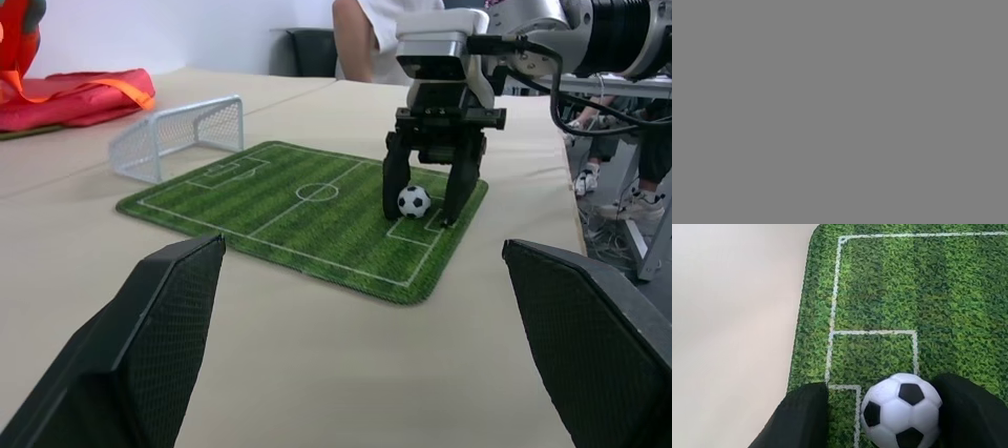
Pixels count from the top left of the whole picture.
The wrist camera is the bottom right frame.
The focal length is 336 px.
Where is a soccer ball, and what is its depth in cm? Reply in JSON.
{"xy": [902, 415], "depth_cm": 8.2}
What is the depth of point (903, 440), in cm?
8.2
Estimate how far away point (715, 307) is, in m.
0.13
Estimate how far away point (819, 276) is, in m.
0.13
